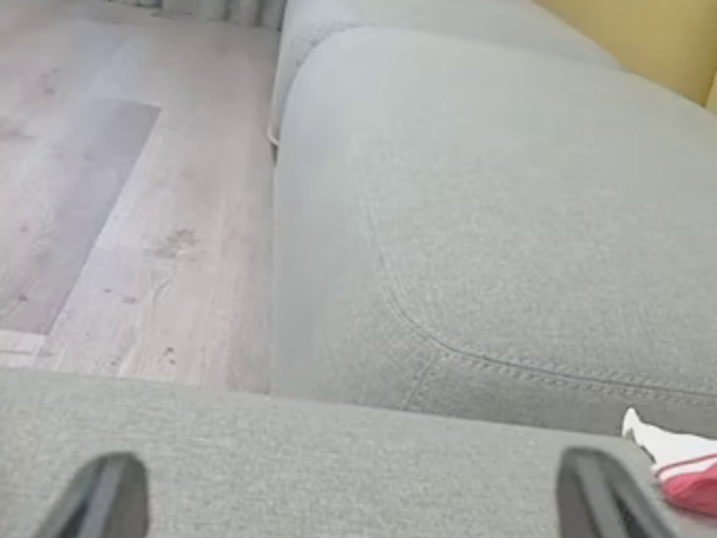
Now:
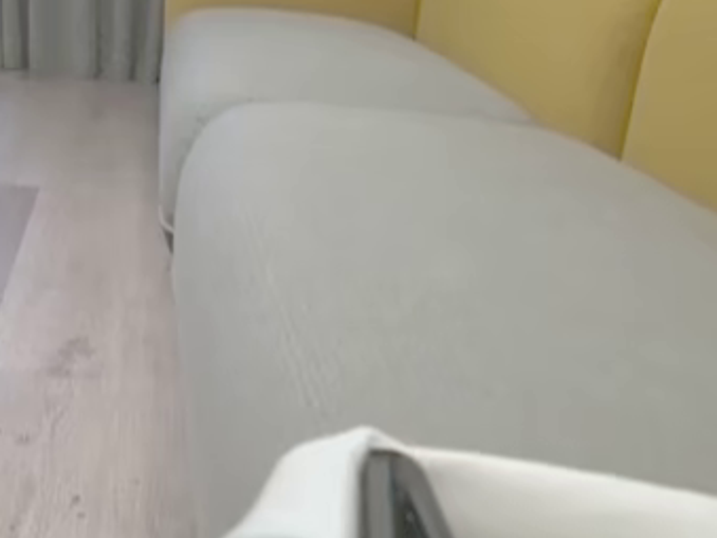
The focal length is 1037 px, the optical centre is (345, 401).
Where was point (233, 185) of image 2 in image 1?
[335, 83]
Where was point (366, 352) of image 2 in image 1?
[424, 188]
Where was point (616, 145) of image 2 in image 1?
[701, 94]
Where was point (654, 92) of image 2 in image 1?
out of view
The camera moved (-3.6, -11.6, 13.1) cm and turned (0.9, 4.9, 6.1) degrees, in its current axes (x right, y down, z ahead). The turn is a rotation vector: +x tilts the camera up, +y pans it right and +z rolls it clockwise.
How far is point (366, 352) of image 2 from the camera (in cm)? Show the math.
In image 1: (424, 188)
Lens distortion: small
With the camera's turn undone = (424, 188) rotated by (-0.9, -4.9, -6.1) degrees = (313, 203)
Parallax in y = 203 − 352 = -149 px
Pixels from centre = 203 − 401 = -198 px
Depth = (focal length × move down − pixels from centre × move ahead) ÷ parallax = (1037 × (-11.6) − (-198) × 13.1) ÷ (-149) = (-12029.2 − (-2593.8)) ÷ (-149) = -9435.4 ÷ (-149) = 63.3 cm
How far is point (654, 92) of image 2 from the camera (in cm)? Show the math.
In image 1: out of view, so can't triangulate
Depth by eye ≈ 140.1 cm
